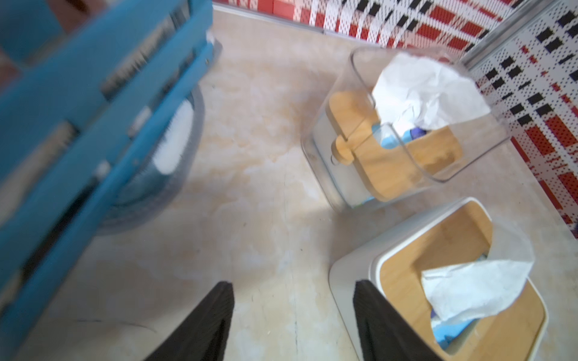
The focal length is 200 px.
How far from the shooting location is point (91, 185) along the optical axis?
0.129m

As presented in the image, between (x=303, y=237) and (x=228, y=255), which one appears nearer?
(x=228, y=255)

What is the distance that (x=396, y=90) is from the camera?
0.619ft

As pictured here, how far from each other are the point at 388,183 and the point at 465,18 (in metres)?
0.554

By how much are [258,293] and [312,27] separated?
431mm

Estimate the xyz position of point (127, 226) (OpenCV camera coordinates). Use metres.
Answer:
(-0.124, 0.034, 0.152)

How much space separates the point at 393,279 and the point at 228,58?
0.286 metres

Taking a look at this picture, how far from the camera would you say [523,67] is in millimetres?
498

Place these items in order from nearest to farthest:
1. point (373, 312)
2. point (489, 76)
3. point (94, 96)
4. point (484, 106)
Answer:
point (373, 312)
point (94, 96)
point (484, 106)
point (489, 76)

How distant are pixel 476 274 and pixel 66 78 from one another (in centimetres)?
26.0

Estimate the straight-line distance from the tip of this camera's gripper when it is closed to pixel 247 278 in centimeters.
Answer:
8.9

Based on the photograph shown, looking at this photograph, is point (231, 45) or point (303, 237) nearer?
point (303, 237)

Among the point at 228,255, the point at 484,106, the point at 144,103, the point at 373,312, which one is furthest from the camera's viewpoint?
the point at 484,106

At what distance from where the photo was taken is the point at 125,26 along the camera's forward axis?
10.4 cm

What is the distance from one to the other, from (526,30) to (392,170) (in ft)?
2.147

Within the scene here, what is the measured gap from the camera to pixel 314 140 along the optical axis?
22.4 centimetres

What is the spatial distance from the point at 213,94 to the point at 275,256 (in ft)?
0.584

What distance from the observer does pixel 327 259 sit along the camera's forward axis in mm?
203

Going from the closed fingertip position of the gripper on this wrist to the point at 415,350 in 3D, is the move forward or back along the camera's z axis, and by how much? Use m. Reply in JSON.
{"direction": "back", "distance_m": 0.037}

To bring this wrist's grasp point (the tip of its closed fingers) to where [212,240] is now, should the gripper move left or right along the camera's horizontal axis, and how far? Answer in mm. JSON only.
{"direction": "left", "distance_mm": 68}

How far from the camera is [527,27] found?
1.600 feet

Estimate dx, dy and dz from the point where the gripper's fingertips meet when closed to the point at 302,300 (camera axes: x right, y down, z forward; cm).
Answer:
(0.8, 5.1, 8.4)

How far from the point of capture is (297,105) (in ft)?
0.890

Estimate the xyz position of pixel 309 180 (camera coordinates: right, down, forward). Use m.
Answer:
(0.020, 0.002, 0.231)

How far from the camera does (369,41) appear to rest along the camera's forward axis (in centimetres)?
45.3

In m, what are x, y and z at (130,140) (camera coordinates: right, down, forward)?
(-0.121, -0.026, 0.151)

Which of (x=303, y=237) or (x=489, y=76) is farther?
(x=489, y=76)
